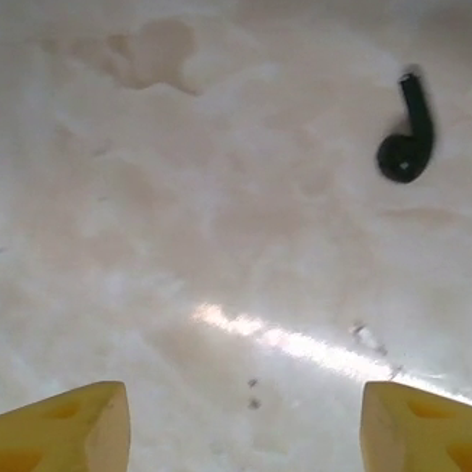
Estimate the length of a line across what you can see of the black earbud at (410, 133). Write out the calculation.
Physical size ≈ 2.9 cm
Opposite edges: (395, 181), (424, 90)
Size in the image = sqrt((424 - 395)^2 + (181 - 90)^2) = 96 px
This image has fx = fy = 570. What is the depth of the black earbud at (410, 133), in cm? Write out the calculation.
Distance = focal length * physical size / size in the image = 570 * 2.9 / 96 = 17.2 cm
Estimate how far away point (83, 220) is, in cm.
24.5
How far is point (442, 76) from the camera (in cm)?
17.0
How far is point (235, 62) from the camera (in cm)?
20.1
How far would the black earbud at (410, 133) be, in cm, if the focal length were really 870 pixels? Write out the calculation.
Distance = focal length * physical size / size in the image = 870 * 2.9 / 96 = 26.3 cm
